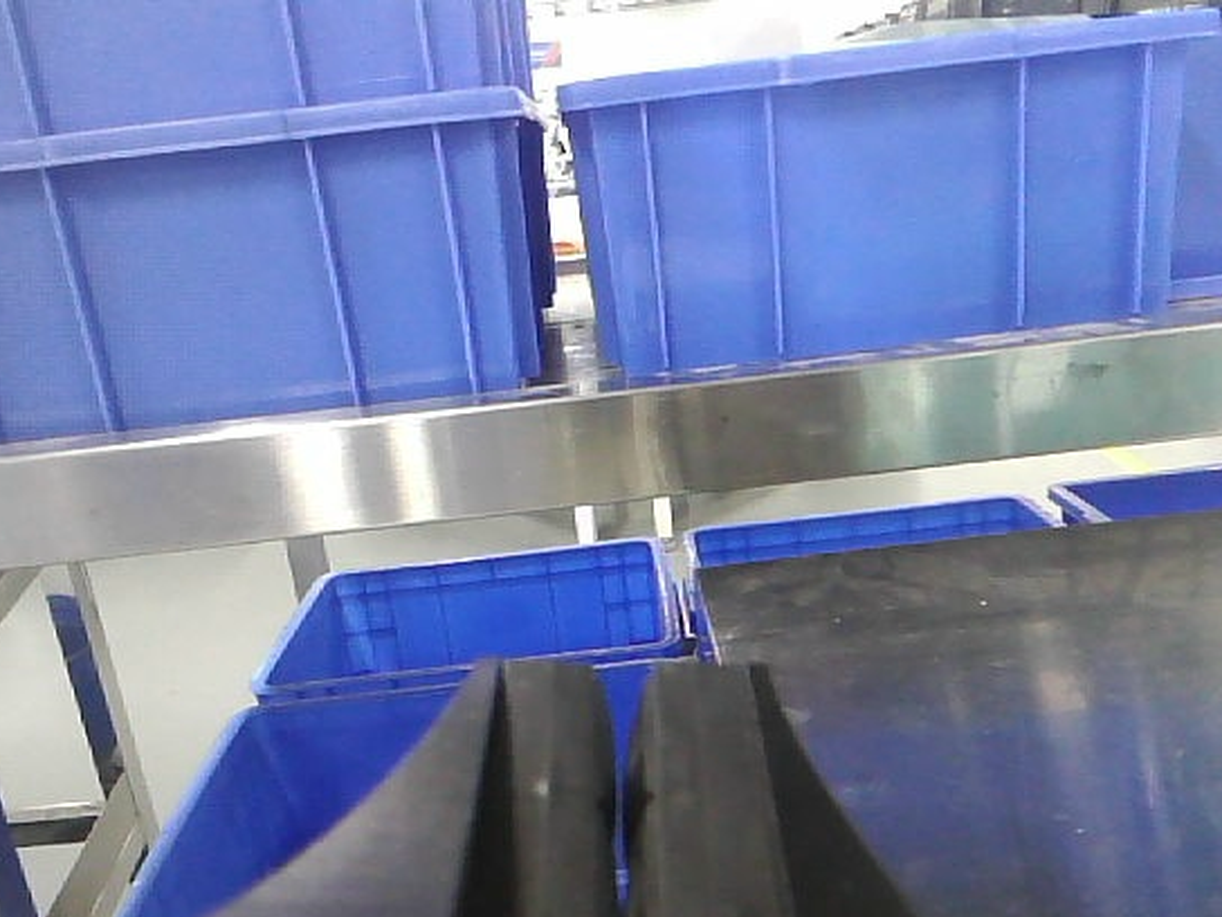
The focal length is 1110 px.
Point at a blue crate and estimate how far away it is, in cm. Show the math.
Pixel: (877, 192)
Endpoints: (587, 232), (1175, 157)
Size in the image = √((1175 - 587)² + (232 - 157)²) = 593 px
Actual size ≈ 32.4 cm
Distance from the camera = focal length × actual size / size in the image = 1110 × 32.4 / 593 = 60.6 cm
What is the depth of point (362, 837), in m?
0.086
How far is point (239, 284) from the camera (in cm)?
59.4
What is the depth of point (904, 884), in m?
0.349
